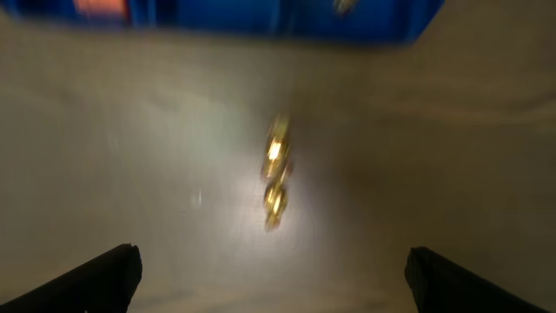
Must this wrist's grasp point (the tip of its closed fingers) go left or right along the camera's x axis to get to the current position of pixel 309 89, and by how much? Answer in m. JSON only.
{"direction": "right", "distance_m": 0.030}

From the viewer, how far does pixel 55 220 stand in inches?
10.70

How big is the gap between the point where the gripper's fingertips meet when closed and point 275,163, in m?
0.166

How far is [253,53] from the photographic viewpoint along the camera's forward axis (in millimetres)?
251

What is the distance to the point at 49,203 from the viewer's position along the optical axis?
0.884 feet

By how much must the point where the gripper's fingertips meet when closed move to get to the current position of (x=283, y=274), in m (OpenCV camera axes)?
(0.007, 0.082, 0.179)

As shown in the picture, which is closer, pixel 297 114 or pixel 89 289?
pixel 89 289

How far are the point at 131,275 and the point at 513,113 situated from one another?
32.3 cm

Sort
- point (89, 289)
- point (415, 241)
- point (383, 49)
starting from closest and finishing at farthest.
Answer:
point (89, 289) < point (383, 49) < point (415, 241)

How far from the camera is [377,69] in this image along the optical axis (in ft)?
0.831

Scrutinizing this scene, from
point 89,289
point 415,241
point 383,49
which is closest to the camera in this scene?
point 89,289

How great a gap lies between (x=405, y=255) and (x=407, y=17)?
211 millimetres

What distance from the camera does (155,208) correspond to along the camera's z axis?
0.270 meters

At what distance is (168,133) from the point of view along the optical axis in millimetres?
260

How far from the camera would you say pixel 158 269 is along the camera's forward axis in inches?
10.94

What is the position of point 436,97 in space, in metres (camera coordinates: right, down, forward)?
(0.146, -0.056, 0.257)

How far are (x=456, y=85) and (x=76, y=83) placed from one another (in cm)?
34.4

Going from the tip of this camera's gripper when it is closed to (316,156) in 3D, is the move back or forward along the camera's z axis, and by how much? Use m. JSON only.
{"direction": "forward", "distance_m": 0.163}

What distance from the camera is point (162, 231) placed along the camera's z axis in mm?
273

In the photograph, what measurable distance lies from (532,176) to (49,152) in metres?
0.454

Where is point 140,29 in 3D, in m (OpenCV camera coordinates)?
(-0.120, -0.114, 0.248)

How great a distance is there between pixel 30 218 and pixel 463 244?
41.9cm

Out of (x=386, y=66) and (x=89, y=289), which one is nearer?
(x=89, y=289)

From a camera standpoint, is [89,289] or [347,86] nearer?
[89,289]

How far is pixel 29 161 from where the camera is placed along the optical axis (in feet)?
0.866

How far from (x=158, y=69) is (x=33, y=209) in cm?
18.2

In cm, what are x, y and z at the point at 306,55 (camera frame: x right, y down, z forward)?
(2.6, -9.2, 25.2)
